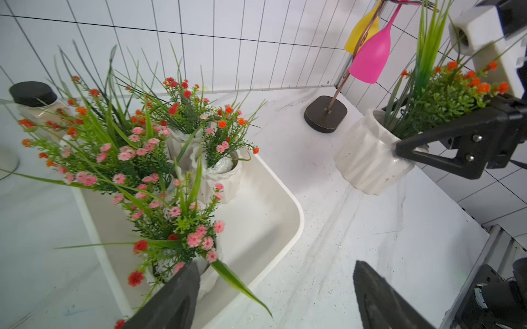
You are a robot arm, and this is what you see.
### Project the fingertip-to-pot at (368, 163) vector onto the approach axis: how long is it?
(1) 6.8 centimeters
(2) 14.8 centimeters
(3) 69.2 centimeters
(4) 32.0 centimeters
(2)

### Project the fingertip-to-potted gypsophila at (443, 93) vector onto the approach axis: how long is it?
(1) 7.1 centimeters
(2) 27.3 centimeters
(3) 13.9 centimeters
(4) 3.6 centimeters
(3)

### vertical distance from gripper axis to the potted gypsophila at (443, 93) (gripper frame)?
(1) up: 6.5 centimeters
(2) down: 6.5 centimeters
(1)

